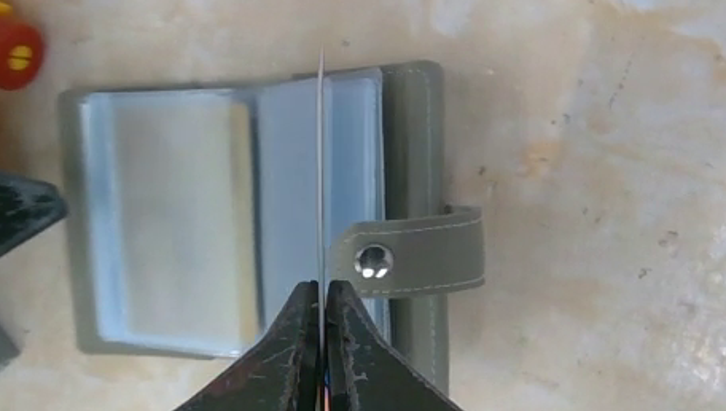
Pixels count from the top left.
The estimated depth of the surface at <113, 166> from the camera is 255 mm.
The distance from the camera to the surface at <586, 360> comes out to 231 mm.
From the viewpoint of this photo, the surface at <449, 386> is 243 mm away.
